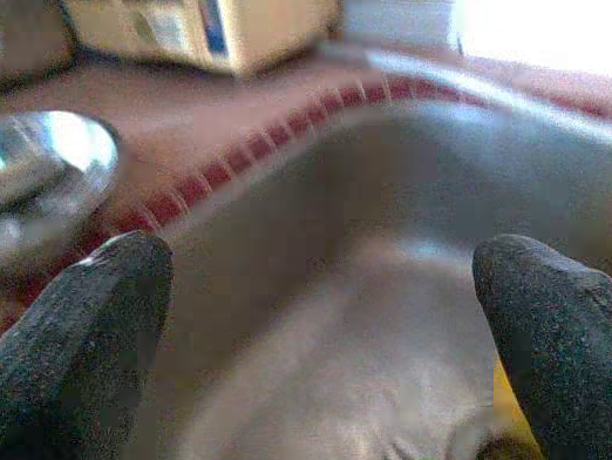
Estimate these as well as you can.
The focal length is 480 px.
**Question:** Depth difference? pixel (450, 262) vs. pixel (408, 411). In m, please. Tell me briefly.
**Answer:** Along the optical axis, pixel (450, 262) is offset behind pixel (408, 411) by 0.06 metres.

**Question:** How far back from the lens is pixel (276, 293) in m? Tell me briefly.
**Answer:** Seen from the camera, pixel (276, 293) lies at a depth of 0.35 metres.

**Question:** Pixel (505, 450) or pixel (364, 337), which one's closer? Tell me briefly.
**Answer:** Comparing pixel (364, 337) with pixel (505, 450), the nearer to the camera is pixel (505, 450).

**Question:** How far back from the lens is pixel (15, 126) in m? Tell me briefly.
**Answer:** The camera sees pixel (15, 126) at a depth of 0.27 metres.

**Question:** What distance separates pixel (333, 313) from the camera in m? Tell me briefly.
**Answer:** The z-distance from the camera to pixel (333, 313) is 0.38 metres.

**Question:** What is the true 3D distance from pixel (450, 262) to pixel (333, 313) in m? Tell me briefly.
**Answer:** The distance of pixel (450, 262) from pixel (333, 313) is about 0.11 metres.

